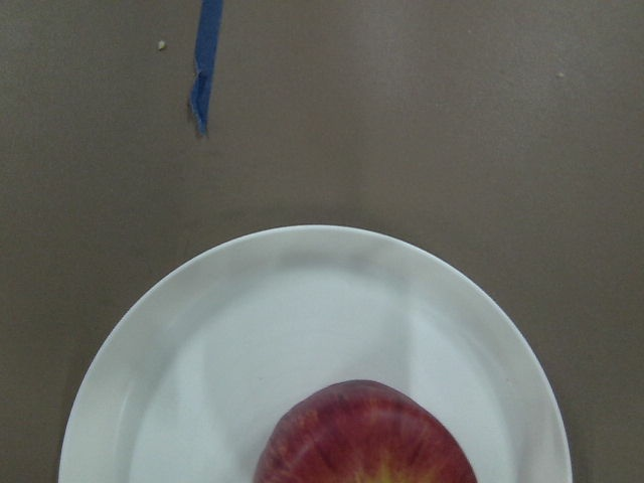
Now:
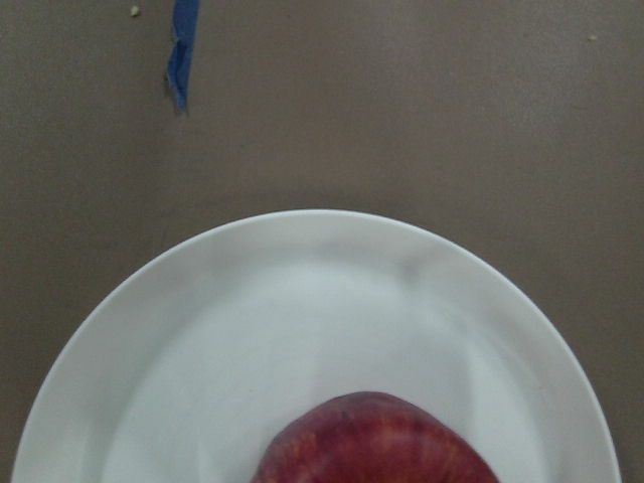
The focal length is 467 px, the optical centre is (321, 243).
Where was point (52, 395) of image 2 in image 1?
[96, 379]
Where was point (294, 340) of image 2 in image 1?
[297, 335]
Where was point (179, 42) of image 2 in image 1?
[200, 74]
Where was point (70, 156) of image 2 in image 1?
[106, 173]
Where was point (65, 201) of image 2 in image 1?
[102, 213]
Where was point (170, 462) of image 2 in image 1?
[192, 436]
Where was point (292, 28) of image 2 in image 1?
[299, 62]
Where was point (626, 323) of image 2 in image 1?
[583, 325]
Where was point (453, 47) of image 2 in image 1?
[440, 81]
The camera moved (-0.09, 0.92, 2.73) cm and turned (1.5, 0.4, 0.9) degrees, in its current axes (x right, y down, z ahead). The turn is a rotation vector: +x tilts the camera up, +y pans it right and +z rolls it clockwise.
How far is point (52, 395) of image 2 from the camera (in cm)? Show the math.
Same point in image 1: (96, 379)
Lens distortion: small
With the camera's turn undone = (96, 379) rotated by (-1.5, -0.4, -0.9) degrees = (92, 396)
Shift in x = 92 − 52 = 40 px
Pixels from centre = 92 − 321 = -229 px
Depth = (focal length × move right − pixels from centre × move ahead) ÷ shift = (467 × (-0.09) − (-229) × 2.73) ÷ 40 = (-42.03 − (-625.17)) ÷ 40 = 583.14 ÷ 40 = 14.6 cm
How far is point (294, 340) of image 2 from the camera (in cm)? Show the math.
Same point in image 1: (297, 335)
Lens distortion: small
With the camera's turn undone = (297, 335) rotated by (-1.5, -0.4, -0.9) degrees = (295, 348)
Shift in y = 348 − 340 = 8 px, too small to triangulate
Depth by eye ≈ 16.2 cm
